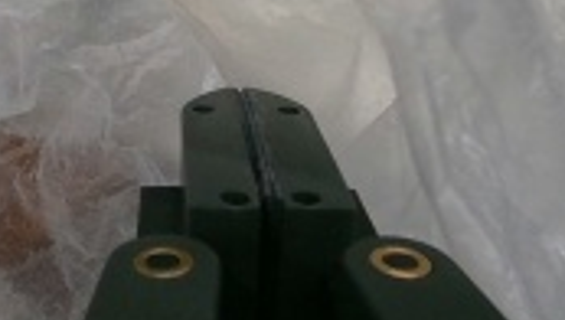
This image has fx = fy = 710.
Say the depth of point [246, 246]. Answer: 3.2 inches
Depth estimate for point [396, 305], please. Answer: 2.7 inches
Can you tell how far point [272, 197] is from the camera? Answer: 3.3 inches
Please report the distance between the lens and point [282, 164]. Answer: 3.5 inches
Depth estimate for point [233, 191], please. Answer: 3.3 inches
